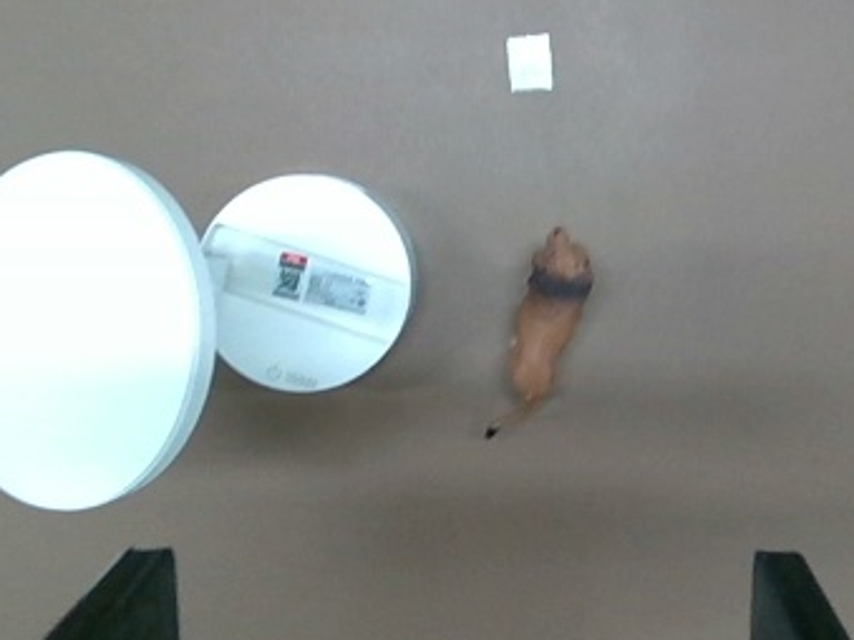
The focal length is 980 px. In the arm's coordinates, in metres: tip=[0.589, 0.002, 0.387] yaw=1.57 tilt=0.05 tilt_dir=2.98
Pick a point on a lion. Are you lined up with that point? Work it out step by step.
Lion: at (547, 323)
Spot straight below the gripper: (508, 284)
Offset right in the picture: about 0.021 m
Offset up in the picture: about -0.014 m
Picture right, in the arm's axes = (cos(yaw), sin(yaw)) = (cos(1.57), sin(1.57)) = (0.001, 1.000)
Picture up, in the arm's axes = (-sin(yaw), cos(yaw)) = (-1.000, 0.001)
Move = offset right * picture right + offset up * picture up = 0.021 * (0.001, 1.000) + (-0.014) * (-1.000, 0.001) = (0.014, 0.021) m
Goal = tip + move = (0.589, 0.002) + (0.014, 0.021) = (0.603, 0.023) m
Distance to move = sqrt(0.014^2 + 0.021^2) = 0.025 m
Lined up (within 0.02 m)? 0.025 >= 0.02, so no
